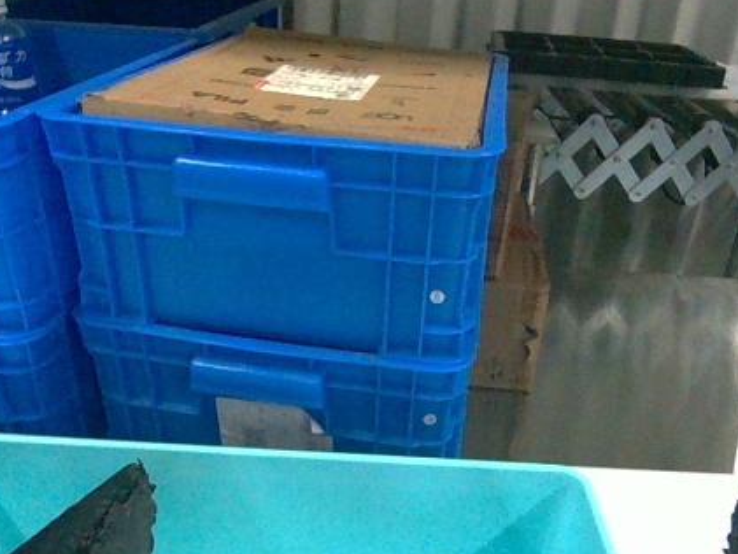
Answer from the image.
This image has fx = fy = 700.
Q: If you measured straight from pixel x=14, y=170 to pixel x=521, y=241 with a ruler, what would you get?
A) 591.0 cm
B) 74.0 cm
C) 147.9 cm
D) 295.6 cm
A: B
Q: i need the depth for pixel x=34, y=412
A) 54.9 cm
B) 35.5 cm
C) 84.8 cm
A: A
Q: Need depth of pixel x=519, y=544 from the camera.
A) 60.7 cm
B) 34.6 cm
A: B
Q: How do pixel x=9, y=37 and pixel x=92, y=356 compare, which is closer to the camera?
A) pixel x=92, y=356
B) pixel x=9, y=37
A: A
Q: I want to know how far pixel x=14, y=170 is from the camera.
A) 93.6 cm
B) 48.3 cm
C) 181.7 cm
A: B
